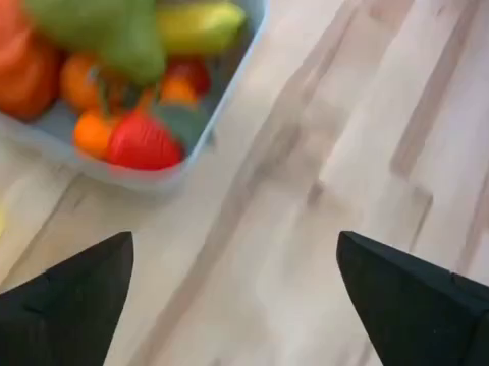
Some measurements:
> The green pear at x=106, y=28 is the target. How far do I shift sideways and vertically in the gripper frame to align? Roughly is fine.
left 6 cm, up 7 cm
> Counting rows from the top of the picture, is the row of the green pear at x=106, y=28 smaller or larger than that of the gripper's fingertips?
smaller
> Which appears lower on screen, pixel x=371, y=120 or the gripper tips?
the gripper tips
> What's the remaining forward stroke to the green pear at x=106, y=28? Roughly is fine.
9 cm
